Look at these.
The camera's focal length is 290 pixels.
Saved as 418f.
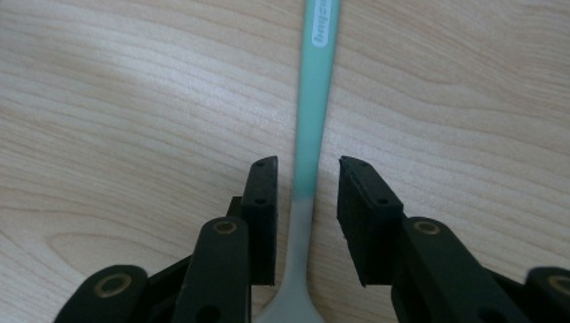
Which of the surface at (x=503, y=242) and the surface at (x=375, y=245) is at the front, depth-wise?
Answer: the surface at (x=375, y=245)
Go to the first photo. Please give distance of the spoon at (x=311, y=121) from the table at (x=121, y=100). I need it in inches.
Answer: 3.3 in
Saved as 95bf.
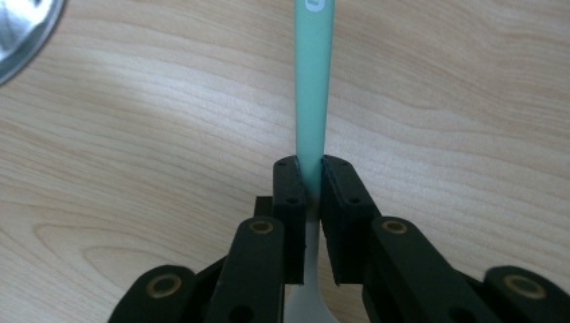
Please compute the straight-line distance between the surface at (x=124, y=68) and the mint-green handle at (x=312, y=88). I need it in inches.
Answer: 4.7 in
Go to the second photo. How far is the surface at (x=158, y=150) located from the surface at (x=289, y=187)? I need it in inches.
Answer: 3.7 in
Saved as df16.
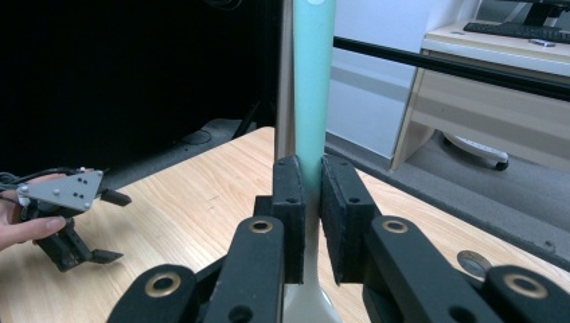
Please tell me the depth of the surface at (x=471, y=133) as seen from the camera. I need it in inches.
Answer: 52.3 in
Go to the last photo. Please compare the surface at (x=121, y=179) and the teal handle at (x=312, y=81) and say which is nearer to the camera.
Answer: the teal handle at (x=312, y=81)
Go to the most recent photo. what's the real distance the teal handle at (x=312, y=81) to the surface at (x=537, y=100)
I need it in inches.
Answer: 56.4 in
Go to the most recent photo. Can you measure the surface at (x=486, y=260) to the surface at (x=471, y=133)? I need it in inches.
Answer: 42.0 in
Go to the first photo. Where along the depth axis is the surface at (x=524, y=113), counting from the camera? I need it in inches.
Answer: 5.2 in
